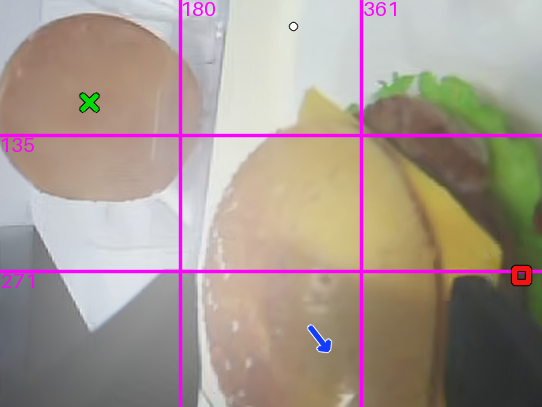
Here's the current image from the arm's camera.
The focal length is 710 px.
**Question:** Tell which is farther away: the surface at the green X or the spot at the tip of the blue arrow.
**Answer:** the surface at the green X

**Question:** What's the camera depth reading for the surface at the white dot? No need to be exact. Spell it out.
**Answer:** twenty-nine centimetres

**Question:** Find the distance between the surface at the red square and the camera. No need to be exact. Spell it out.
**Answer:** fifteen centimetres

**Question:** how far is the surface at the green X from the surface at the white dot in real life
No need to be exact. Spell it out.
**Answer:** twelve centimetres

